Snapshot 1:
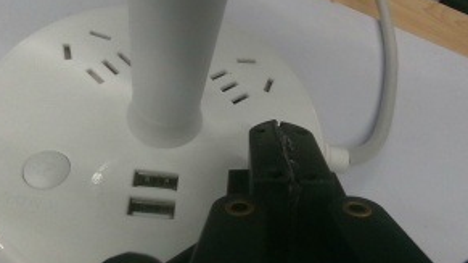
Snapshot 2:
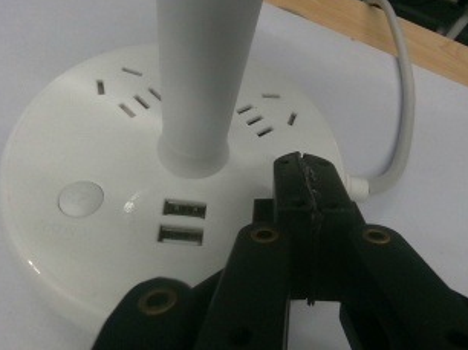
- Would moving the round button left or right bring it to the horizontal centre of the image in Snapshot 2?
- right
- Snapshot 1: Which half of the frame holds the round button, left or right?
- left
